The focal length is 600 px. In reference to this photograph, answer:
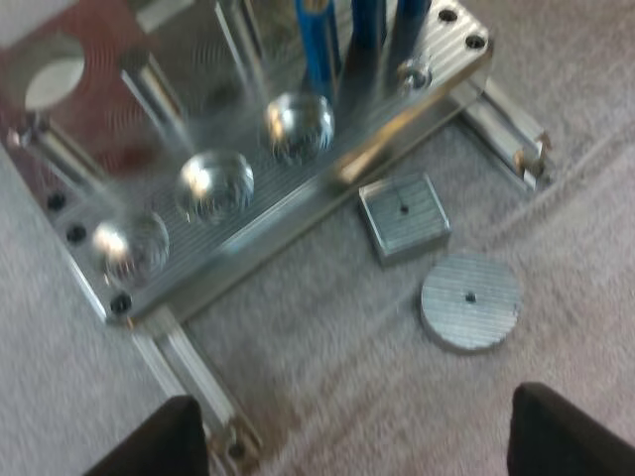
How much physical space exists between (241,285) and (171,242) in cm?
6.1

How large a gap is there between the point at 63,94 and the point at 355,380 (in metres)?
0.226

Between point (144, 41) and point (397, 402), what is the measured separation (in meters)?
0.242

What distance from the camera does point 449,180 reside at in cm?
35.8

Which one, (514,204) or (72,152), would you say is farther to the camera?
(514,204)

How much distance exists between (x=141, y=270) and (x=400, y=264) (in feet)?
0.457

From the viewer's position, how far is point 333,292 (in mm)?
343

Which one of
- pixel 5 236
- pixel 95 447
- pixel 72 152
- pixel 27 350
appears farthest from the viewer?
pixel 5 236

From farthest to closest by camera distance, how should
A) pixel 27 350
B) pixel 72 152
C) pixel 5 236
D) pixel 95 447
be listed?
pixel 5 236
pixel 27 350
pixel 95 447
pixel 72 152

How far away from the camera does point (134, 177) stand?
315 millimetres

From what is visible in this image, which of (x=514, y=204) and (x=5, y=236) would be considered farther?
(x=5, y=236)

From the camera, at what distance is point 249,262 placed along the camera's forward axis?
0.323m

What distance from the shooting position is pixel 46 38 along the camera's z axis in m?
0.349

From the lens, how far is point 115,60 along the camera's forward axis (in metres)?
0.338

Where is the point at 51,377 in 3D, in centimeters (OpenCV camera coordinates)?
(-15.8, 7.3, 34.5)

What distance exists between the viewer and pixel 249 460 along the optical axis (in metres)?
0.316

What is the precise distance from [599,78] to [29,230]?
36.1 cm

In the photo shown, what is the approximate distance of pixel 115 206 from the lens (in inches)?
12.23

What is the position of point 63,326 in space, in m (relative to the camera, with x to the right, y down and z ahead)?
(-0.155, 0.045, 0.354)

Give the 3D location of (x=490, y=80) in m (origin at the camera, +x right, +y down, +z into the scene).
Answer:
(0.092, -0.097, 0.349)

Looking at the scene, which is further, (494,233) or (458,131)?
(458,131)

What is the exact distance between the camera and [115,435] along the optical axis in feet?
1.085

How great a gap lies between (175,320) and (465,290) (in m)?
0.152
